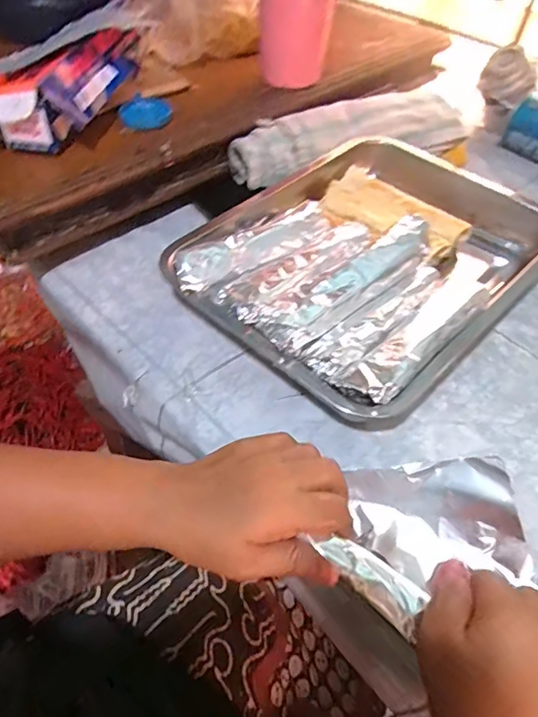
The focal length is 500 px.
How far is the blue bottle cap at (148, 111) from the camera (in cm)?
53.4
